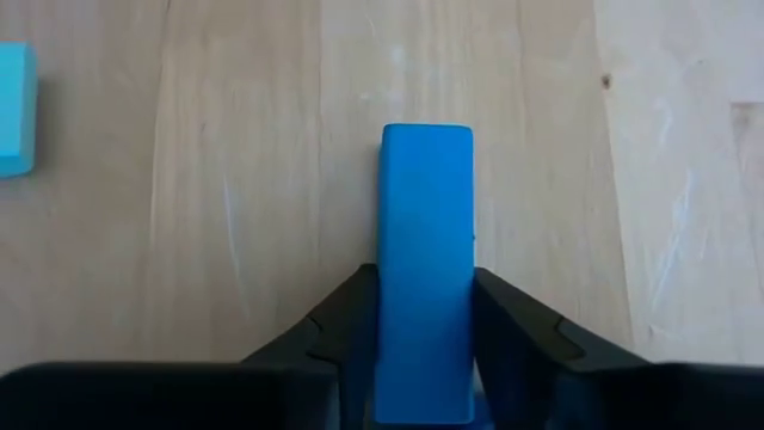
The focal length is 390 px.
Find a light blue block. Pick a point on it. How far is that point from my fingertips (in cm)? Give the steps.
Where the fingertips would meet: pixel (422, 283), depth ≈ 10.9 cm
Light blue block: pixel (17, 53), depth ≈ 9.1 cm
Forward = object depth - fingertip depth = 9.1 - 10.9 = -1.8 cm
Right of the fingertips ≈ -9.7 cm
Down from the fingertips ≈ -5.7 cm
Distance = √(forward² + right² + down²) = √((-1.8)² + (-9.7)² + (-5.7)²) = 11.4 cm
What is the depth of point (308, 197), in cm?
9.8
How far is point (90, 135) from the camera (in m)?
0.092
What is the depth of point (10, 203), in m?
0.089
